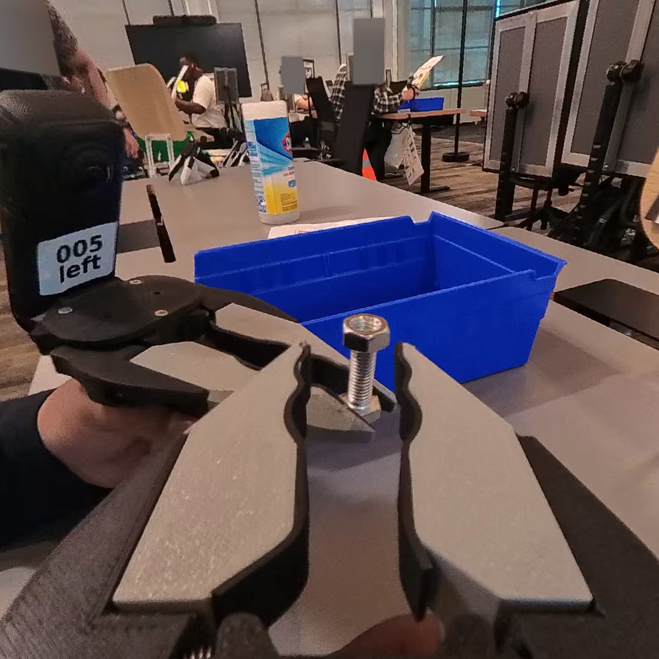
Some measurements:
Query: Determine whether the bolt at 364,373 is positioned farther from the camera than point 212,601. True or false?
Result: true
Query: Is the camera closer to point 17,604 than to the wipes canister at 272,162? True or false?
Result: true
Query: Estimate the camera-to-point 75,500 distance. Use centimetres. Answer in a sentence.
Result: The camera is separated from point 75,500 by 28.3 centimetres.
